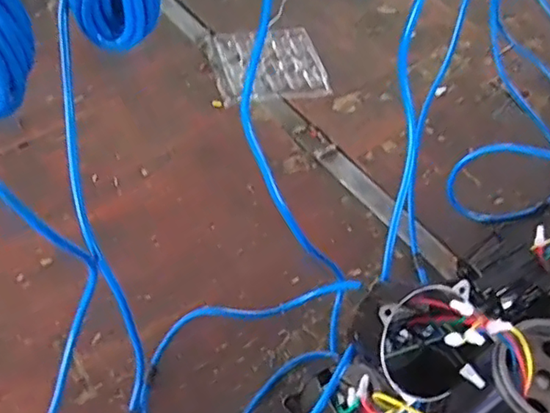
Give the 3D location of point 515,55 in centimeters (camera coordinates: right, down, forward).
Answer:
(42.3, -26.5, 100.1)

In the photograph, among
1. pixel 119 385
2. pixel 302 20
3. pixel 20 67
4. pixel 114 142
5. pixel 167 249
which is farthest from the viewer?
pixel 302 20

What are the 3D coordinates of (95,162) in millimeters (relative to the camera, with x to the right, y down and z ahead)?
(-249, -62, 792)

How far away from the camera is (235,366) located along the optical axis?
62.7cm

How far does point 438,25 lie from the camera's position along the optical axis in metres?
1.053

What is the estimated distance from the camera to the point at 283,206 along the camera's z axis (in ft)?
1.786

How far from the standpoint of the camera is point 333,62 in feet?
3.075

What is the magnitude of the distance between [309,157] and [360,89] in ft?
0.583

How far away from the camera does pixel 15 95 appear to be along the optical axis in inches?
15.87

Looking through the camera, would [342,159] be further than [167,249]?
Yes

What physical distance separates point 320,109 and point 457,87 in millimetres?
249

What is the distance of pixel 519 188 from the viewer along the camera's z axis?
82.4 cm

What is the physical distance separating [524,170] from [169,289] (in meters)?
0.527

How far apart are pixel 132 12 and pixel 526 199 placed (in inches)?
24.23

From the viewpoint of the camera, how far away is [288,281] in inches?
27.32

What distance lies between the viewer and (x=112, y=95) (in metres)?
0.878

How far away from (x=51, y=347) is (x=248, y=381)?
8.71 inches

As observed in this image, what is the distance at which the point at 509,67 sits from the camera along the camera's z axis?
1015mm

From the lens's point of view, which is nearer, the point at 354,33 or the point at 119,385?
the point at 119,385

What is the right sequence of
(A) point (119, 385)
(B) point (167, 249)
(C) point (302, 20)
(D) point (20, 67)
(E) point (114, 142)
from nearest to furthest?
1. (D) point (20, 67)
2. (A) point (119, 385)
3. (B) point (167, 249)
4. (E) point (114, 142)
5. (C) point (302, 20)

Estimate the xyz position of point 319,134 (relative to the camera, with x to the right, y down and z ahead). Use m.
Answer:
(0.066, -0.108, 0.849)

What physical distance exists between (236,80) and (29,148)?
32.1 cm

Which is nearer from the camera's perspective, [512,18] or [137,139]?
[137,139]
